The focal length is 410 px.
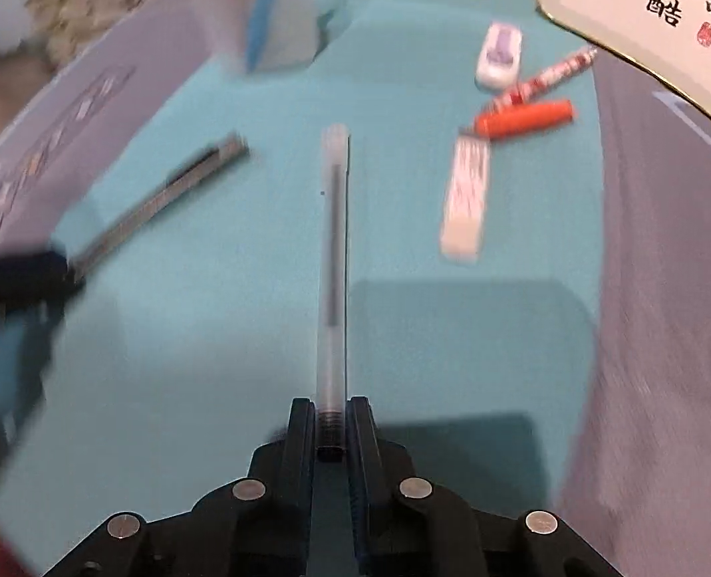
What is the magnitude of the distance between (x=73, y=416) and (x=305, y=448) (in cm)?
10.7

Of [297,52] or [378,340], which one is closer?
[378,340]

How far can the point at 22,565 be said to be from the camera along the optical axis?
0.097 m

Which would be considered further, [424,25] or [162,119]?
[424,25]

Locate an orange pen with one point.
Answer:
(525,116)

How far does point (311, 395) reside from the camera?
0.436ft

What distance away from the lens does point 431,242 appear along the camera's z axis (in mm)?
158

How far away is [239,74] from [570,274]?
0.211 m

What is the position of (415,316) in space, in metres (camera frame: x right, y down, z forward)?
(0.021, 0.010, 0.144)

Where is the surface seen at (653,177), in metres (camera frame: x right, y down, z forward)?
(0.161, -0.061, 0.172)

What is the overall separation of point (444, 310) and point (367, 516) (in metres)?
0.086

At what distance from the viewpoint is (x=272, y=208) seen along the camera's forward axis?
17.1 centimetres

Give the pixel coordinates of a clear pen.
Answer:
(335, 249)

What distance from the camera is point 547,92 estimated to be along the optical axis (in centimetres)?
20.3

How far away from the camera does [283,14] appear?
18.8cm

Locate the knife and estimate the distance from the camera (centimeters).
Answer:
(172, 196), 17.5 centimeters

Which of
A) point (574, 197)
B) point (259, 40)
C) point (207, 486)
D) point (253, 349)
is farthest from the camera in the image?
point (259, 40)

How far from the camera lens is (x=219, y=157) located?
0.588ft

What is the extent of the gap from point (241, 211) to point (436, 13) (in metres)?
0.220

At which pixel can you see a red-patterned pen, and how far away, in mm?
[545,80], 197 mm

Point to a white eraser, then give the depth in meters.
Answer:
(468, 196), 0.156 meters

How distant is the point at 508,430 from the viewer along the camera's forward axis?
124mm
